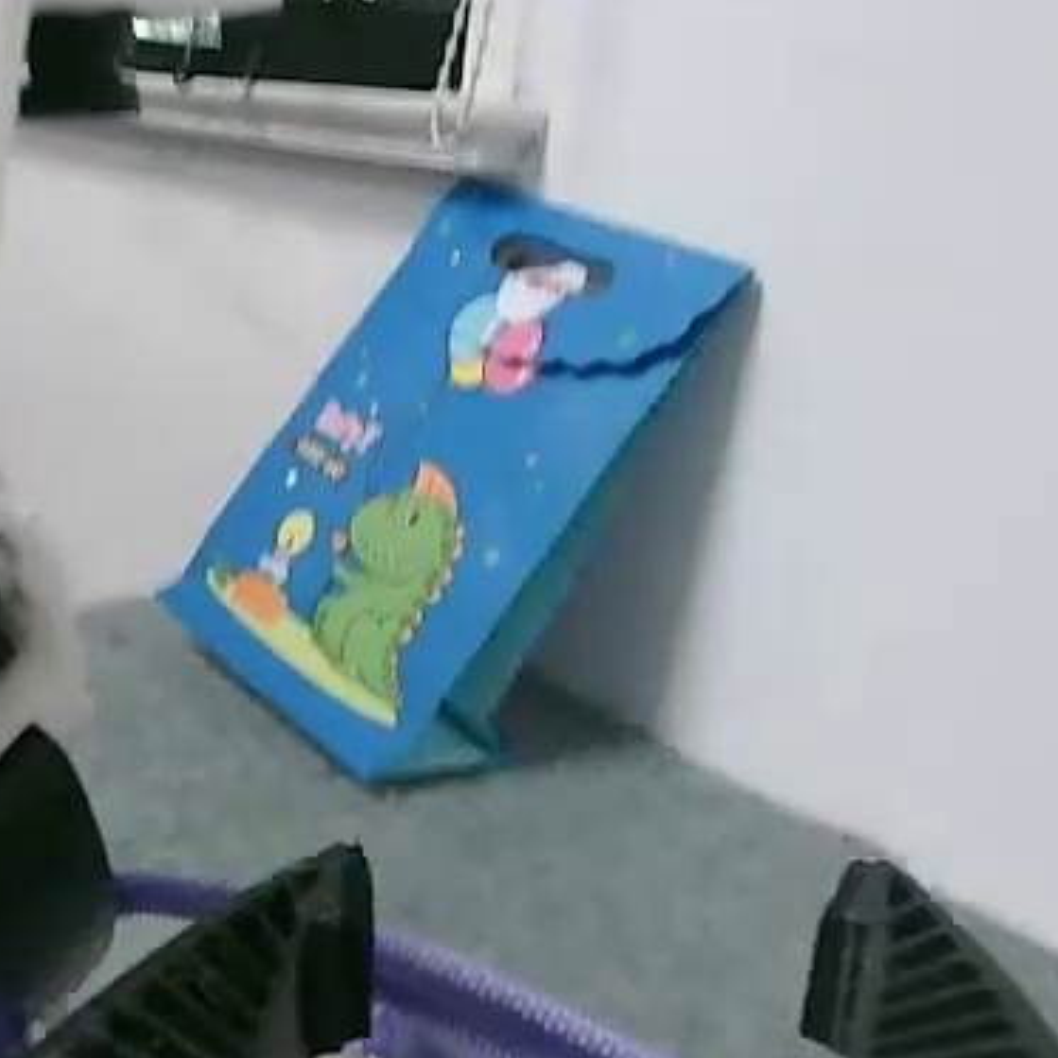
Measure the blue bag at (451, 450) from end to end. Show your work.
Actual size ≈ 25.2 cm
Opposite edges: (298, 726), (583, 216)
Size in the image = √((583 - 298)² + (726 - 216)²) = 584 px
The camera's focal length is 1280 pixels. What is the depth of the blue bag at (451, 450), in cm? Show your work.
Distance = focal length × actual size / size in the image = 1280 × 25.2 / 584 = 55.2 cm
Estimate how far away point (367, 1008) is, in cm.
12.2
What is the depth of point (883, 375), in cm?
47.6
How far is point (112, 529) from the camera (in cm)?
98.6
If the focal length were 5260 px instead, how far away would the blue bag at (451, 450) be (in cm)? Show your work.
Distance = focal length × actual size / size in the image = 5260 × 25.2 / 584 = 227.0 cm
